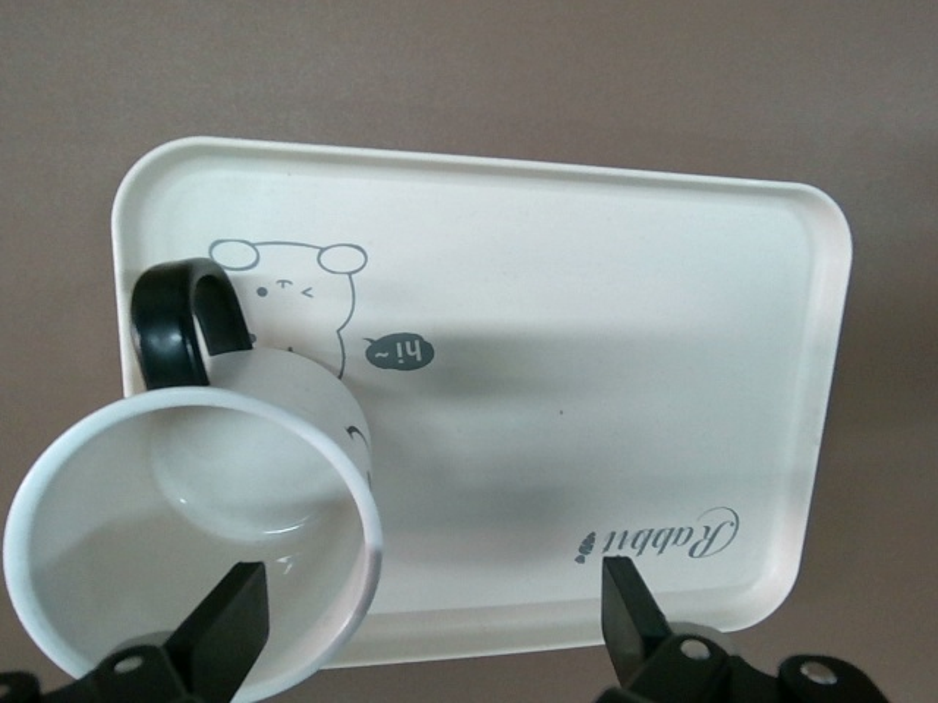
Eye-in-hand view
**In the camera view, is neither 'the gripper is right of the white cup' nor 'the white cup is left of the gripper' false?**
yes

**Of the gripper's right or left sides in the wrist camera view, which one has the white cup?**
left

